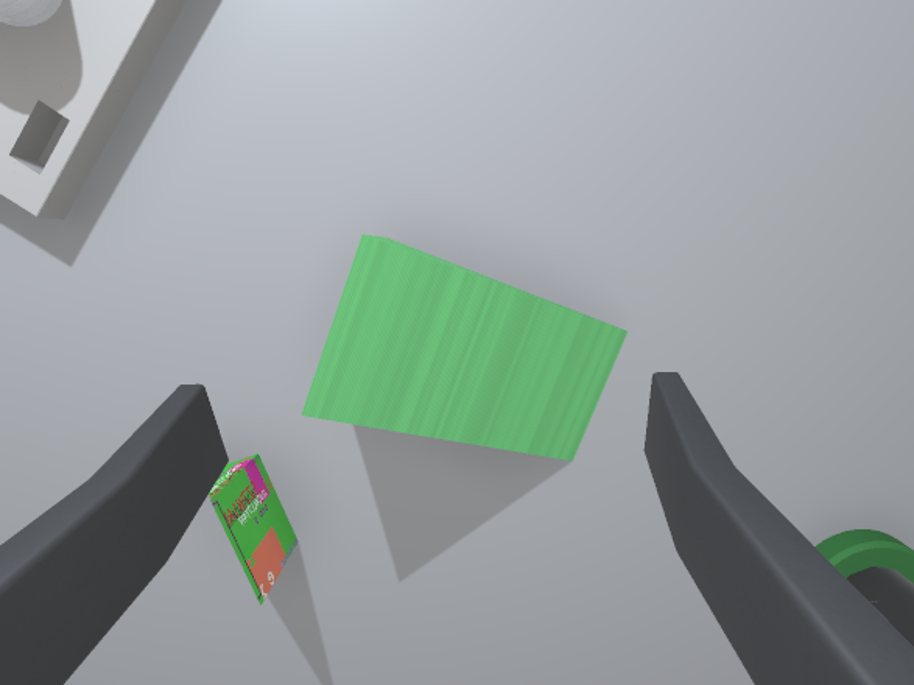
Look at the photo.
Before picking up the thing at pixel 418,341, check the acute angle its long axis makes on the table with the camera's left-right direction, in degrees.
roughly 20°
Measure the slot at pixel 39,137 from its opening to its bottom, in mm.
roughly 22 mm
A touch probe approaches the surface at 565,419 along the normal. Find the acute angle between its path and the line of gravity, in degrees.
roughly 29°
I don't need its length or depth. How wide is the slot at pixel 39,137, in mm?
roughly 17 mm
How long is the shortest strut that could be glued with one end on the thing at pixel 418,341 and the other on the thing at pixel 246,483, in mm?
roughly 69 mm
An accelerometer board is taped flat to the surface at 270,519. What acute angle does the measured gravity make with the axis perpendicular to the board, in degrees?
roughly 90°
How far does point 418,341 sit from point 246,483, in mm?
roughly 137 mm
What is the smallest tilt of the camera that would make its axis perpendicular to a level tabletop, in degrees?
roughly 9°
